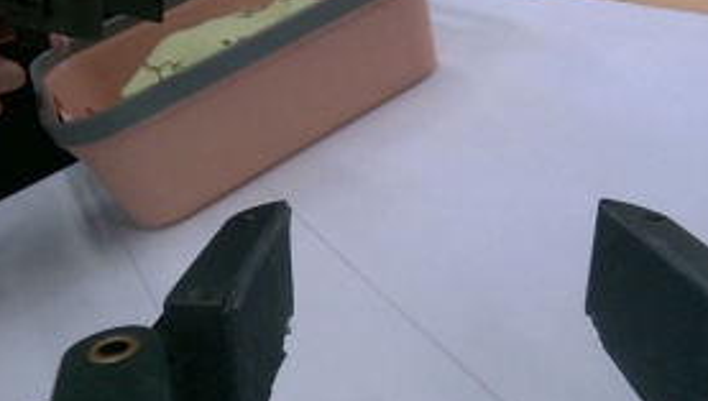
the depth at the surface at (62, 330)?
I'd estimate 0.320 m.

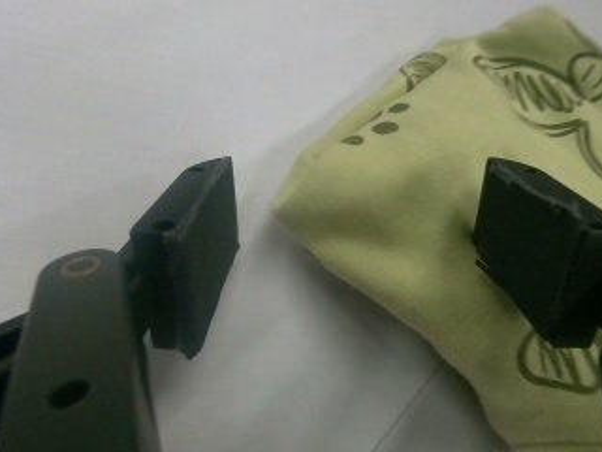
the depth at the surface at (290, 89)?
I'd estimate 0.142 m.

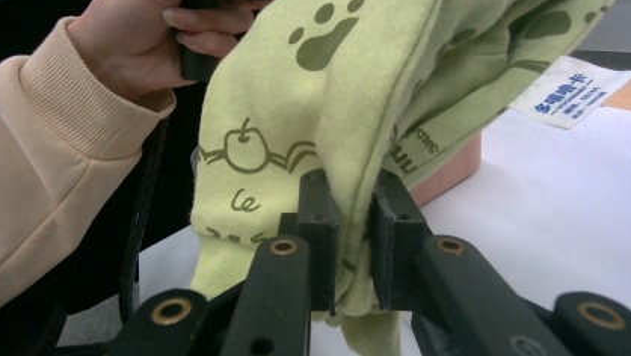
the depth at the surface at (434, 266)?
I'd estimate 0.065 m.

